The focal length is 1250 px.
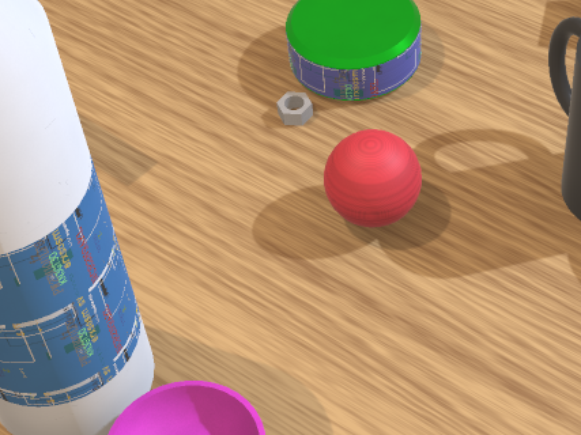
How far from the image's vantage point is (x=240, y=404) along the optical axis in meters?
0.623

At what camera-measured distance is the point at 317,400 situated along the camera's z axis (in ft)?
2.114

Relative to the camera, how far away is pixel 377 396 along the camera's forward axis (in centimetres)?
64.3

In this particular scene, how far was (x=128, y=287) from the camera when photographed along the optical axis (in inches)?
24.15

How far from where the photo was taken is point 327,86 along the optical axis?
777mm

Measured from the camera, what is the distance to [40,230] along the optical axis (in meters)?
0.524

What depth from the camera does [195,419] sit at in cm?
63.6

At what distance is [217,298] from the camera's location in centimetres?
69.4

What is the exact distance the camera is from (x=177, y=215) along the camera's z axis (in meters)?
0.737

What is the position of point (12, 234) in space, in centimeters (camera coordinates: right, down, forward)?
(-11.4, 0.7, 51.7)
